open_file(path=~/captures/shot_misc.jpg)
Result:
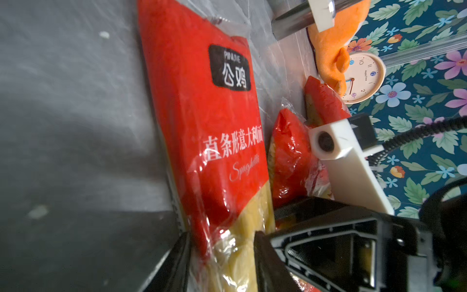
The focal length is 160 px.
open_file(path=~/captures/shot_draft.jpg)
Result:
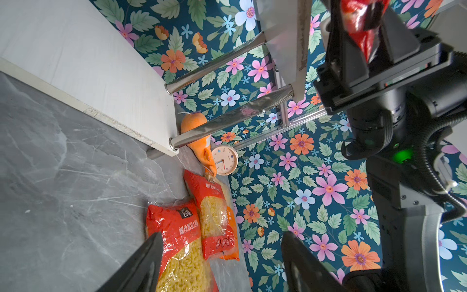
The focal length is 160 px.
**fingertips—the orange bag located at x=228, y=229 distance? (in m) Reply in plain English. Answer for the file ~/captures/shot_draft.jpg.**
The distance separating the orange bag located at x=228, y=229 from the fingertips is 0.437 metres.

